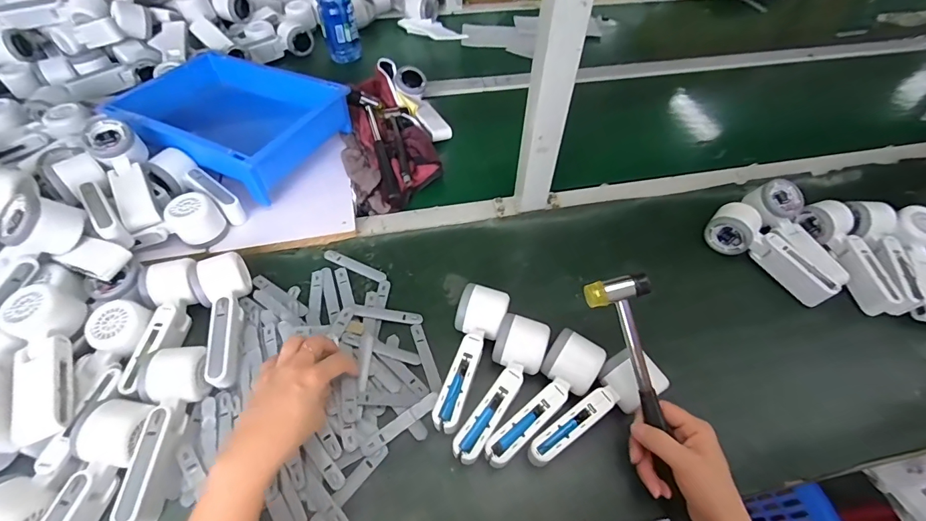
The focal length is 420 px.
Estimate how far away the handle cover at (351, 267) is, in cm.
56.8
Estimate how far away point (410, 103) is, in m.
0.74
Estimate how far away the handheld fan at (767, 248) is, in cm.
58.0
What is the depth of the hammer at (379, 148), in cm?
68.6
